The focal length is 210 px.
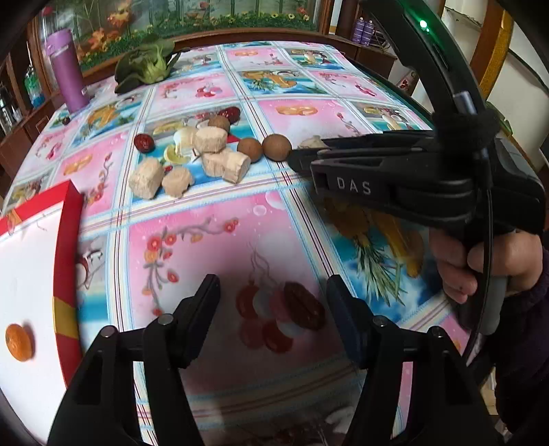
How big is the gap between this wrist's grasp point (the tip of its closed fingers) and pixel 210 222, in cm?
5.9

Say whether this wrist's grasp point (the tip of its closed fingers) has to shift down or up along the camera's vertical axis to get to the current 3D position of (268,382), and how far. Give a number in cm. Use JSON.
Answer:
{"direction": "down", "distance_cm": 5.1}

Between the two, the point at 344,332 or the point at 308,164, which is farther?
the point at 308,164

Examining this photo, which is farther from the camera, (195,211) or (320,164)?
(195,211)

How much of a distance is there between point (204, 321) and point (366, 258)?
0.112 meters

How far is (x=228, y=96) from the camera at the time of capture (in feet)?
0.793

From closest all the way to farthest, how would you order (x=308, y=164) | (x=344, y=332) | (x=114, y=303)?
(x=344, y=332), (x=114, y=303), (x=308, y=164)

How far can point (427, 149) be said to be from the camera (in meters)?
0.078

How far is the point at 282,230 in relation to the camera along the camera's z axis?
14.5 cm

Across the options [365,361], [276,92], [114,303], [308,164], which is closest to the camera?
[365,361]

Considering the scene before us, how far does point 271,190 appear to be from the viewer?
0.163 m

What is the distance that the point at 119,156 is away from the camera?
0.576 ft

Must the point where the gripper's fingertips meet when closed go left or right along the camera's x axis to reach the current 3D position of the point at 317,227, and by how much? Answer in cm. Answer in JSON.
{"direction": "right", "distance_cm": 3.2}

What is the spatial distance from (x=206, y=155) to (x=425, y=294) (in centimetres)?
20.2

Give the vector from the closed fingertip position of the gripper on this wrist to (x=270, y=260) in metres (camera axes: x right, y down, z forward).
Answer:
(-0.001, -0.013, 0.002)

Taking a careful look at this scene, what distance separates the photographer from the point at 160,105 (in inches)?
9.05

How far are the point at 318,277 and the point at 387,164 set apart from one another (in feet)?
0.267

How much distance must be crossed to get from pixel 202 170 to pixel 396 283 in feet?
0.586

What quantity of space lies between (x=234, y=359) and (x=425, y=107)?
1.545m

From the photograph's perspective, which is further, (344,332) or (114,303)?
(114,303)

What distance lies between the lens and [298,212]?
15.4 centimetres

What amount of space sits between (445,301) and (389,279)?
6.3 centimetres

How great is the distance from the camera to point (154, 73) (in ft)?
0.844

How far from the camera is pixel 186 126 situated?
0.661ft

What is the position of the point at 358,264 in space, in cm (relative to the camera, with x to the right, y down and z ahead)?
(6.0, 2.7, 13.6)

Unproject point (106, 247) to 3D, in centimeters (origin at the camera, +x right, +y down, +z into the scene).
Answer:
(-12.8, 1.6, 12.5)

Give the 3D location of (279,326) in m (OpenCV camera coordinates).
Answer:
(0.004, 0.057, 0.112)
